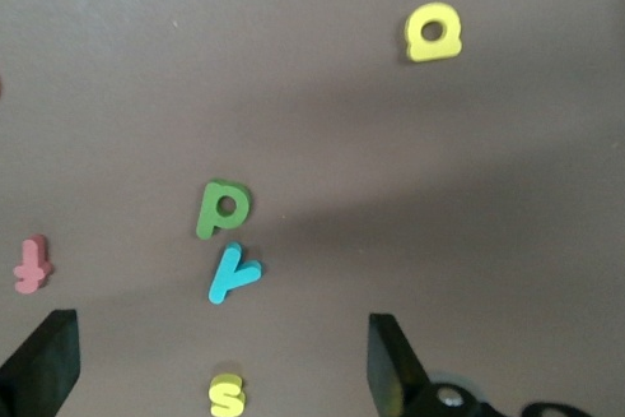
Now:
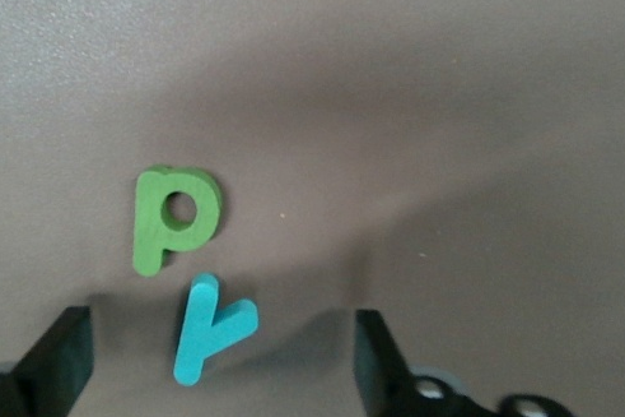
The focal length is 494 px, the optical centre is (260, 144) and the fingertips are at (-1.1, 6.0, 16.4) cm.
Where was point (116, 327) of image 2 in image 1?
[179, 264]
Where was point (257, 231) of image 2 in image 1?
[268, 222]
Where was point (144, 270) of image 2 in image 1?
[202, 236]
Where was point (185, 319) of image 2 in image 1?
[219, 267]
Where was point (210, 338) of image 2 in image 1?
[232, 279]
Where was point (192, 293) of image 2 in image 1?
[225, 253]
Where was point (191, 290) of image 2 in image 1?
[225, 251]
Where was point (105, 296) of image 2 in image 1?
[177, 247]
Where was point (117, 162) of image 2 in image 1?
[194, 174]
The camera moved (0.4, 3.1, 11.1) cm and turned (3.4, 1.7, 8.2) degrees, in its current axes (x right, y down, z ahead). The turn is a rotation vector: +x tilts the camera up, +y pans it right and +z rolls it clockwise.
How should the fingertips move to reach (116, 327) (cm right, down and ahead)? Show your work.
In image 1: (179, 264)
Lens distortion: small
Without the rotation = (179, 264) rotated by (-3.4, -1.7, -8.2) degrees = (183, 308)
Shift in x = 183 − 116 = 67 px
Pixels from centre = 183 − 260 = -77 px
Depth = (focal length × move right − pixels from centre × move ahead) ÷ shift = (494 × 0.4 − (-77) × 11.1) ÷ 67 = (197.6 − (-854.7)) ÷ 67 = 1052.3 ÷ 67 = 15.7 cm
Right of the camera = (x − centre x) × depth ÷ focal length = (116 − 260) × 15.7 ÷ 494 = -4.6 cm
Down from the camera = (y − centre y) × depth ÷ focal length = (327 − 144) × 15.7 ÷ 494 = 5.8 cm
Offset = (right, down, depth) − fingertips = (-4.6, 5.8, 15.7) − (-1.1, 6.0, 16.4) = (-3.5, -0.2, -0.7) cm
Between the fingers? maybe
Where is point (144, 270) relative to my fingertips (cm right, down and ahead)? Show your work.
In image 1: (202, 236)
Lens distortion: small
Without the rotation = (202, 236) rotated by (-3.4, -1.7, -8.2) degrees = (202, 276)
Shift in x = 202 − 144 = 58 px
Pixels from centre = 202 − 260 = -58 px
Depth = (focal length × move right − pixels from centre × move ahead) ÷ shift = (494 × 0.4 − (-58) × 11.1) ÷ 58 = (197.6 − (-643.8)) ÷ 58 = 841.4 ÷ 58 = 14.5 cm
Right of the camera = (x − centre x) × depth ÷ focal length = (144 − 260) × 14.5 ÷ 494 = -3.4 cm
Down from the camera = (y − centre y) × depth ÷ focal length = (270 − 144) × 14.5 ÷ 494 = 3.7 cm
Offset = (right, down, depth) − fingertips = (-3.4, 3.7, 14.5) − (-1.1, 6.0, 16.4) = (-2.3, -2.3, -1.9) cm
Between the fingers? no
